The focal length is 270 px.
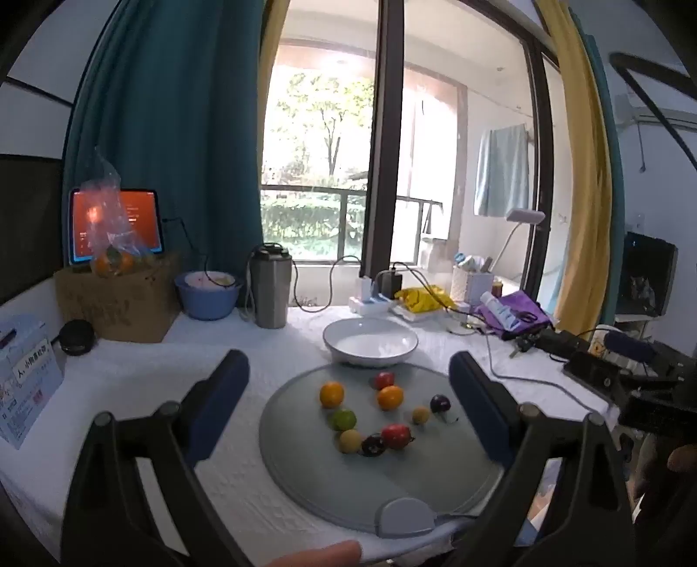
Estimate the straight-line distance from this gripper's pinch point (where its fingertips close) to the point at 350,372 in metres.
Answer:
0.310

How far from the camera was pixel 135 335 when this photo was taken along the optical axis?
0.380 meters

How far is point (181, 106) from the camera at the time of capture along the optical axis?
44.4 centimetres

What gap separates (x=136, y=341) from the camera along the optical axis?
383 millimetres

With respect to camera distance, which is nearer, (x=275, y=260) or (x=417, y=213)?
(x=275, y=260)

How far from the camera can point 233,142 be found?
474 millimetres

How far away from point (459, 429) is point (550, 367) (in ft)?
0.954

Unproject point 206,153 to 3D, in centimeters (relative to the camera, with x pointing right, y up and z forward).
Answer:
(-32.9, 30.1, 51.8)

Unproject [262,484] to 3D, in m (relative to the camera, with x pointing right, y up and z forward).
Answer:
(-0.083, -0.204, 0.200)

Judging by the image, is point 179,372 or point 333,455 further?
point 179,372

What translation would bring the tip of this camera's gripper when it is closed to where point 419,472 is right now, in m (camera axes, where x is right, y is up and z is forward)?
(0.079, -0.171, 0.094)

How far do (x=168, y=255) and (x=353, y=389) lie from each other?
491 mm

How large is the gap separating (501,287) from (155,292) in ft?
2.812

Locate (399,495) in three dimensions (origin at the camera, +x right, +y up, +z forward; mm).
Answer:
(53, -212, 197)

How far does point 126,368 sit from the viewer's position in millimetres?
308

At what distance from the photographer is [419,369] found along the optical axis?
436mm

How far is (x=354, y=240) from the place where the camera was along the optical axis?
7.316ft

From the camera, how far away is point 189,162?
1.701ft

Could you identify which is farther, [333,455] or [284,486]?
[333,455]

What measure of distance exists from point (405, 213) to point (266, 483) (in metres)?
2.403

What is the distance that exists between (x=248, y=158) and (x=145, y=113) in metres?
0.315

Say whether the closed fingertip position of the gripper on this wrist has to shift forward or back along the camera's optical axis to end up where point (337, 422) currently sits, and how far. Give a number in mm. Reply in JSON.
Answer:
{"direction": "forward", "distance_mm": 153}

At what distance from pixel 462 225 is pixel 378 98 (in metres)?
1.914

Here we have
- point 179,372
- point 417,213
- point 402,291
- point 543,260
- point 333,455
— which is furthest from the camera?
point 417,213

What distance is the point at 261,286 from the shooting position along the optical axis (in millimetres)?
522

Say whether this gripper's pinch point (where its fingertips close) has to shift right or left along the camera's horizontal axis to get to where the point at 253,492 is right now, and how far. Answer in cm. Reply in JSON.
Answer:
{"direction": "left", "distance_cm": 9.0}

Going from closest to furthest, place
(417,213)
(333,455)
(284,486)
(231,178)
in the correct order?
(284,486) < (333,455) < (231,178) < (417,213)
